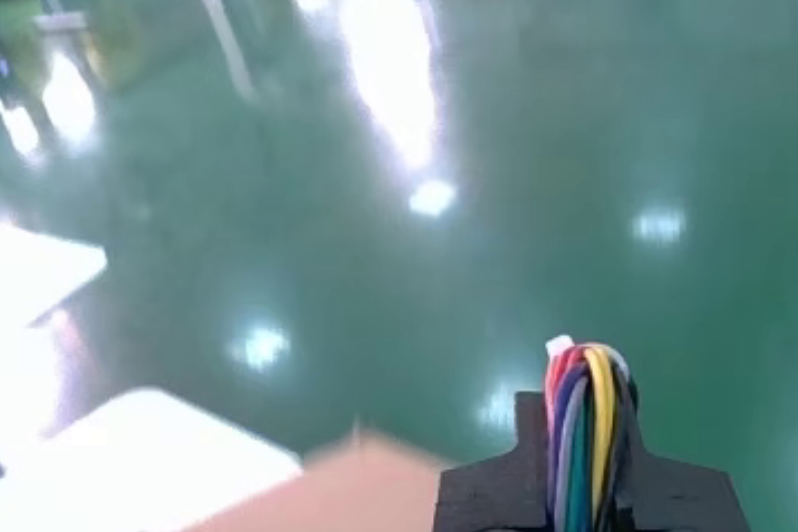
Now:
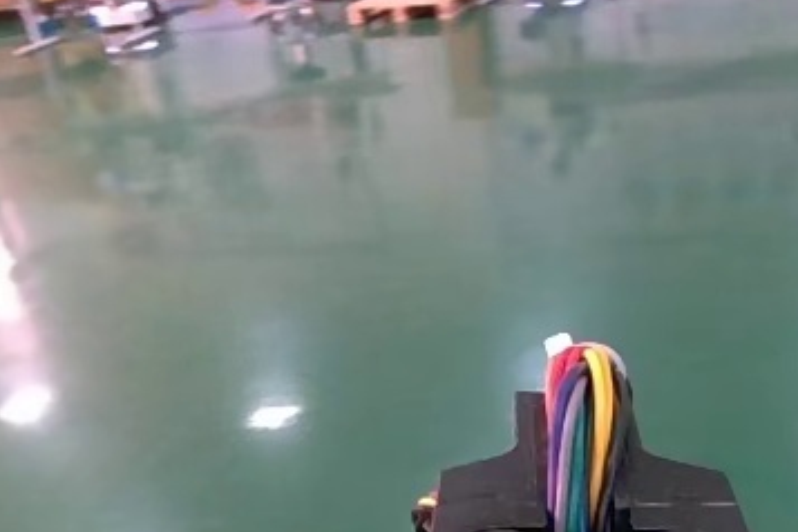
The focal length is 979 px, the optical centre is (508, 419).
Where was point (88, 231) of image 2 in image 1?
[500, 27]
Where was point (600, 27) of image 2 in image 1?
out of view
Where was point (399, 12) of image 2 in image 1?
out of view
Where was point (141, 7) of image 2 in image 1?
out of view
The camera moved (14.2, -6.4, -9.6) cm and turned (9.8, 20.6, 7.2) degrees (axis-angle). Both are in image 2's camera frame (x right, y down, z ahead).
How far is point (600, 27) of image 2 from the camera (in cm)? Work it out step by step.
In image 1: out of view, so can't triangulate
Depth by eye ≈ 548.5 cm
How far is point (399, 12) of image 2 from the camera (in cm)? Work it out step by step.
In image 1: out of view, so can't triangulate
Depth by eye ≈ 623.6 cm
